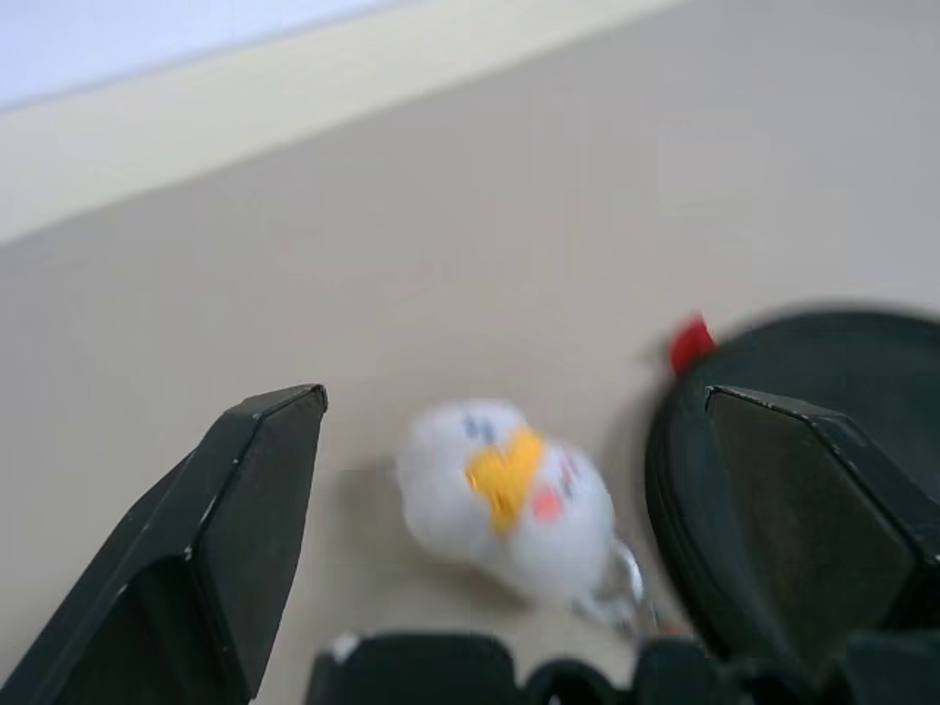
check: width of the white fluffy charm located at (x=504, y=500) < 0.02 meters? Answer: nope
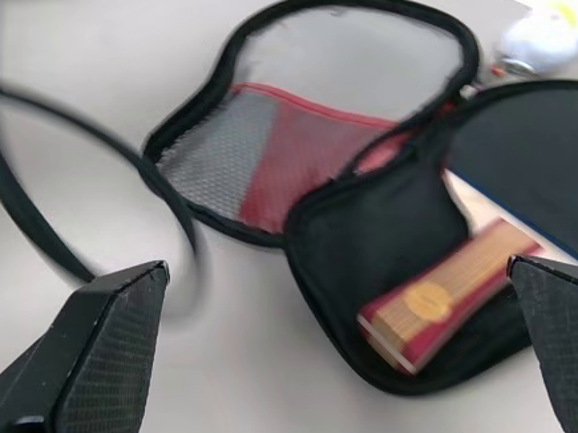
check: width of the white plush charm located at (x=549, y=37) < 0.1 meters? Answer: yep
